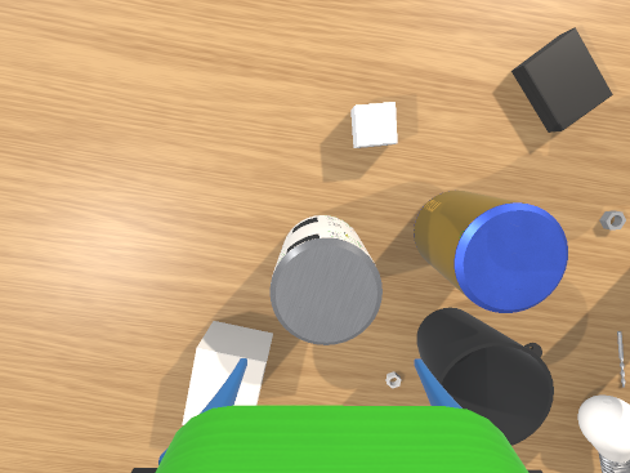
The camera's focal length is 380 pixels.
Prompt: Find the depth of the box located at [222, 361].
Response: 0.312 m.

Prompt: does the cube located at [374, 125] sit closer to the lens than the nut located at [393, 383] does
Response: Yes.

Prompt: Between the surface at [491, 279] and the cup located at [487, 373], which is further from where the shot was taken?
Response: The cup located at [487, 373].

